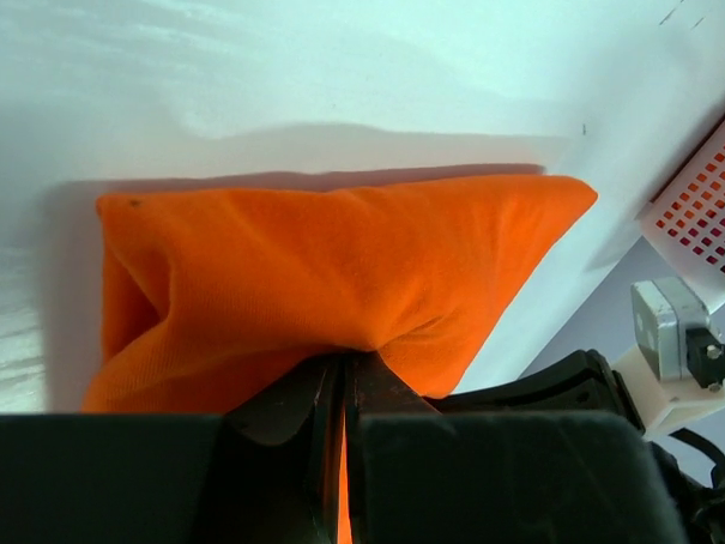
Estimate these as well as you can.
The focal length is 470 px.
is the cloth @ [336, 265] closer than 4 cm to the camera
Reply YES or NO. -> NO.
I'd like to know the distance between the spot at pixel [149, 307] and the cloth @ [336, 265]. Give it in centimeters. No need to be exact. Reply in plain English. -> Looks like 4 cm.
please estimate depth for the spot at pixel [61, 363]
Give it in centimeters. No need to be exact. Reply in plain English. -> I'd say 10 cm.
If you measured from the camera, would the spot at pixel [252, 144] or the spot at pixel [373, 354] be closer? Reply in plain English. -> The spot at pixel [252, 144] is closer to the camera.
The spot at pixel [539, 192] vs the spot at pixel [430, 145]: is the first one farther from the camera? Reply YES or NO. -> YES.
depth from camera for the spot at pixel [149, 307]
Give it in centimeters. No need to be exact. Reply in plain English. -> The spot at pixel [149, 307] sits about 9 cm away.
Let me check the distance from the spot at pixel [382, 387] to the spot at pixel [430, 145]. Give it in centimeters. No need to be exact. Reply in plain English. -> 8 cm
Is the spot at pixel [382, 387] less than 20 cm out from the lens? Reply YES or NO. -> YES.
